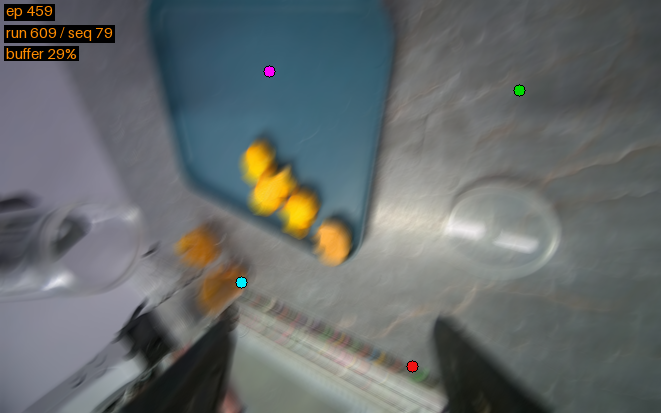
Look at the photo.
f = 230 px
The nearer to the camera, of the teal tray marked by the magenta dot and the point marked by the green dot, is the point marked by the green dot.
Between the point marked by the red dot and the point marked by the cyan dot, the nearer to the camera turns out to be the point marked by the red dot.
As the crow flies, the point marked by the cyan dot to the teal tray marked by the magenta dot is 30 cm.
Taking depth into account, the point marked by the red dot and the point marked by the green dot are 28 cm apart.
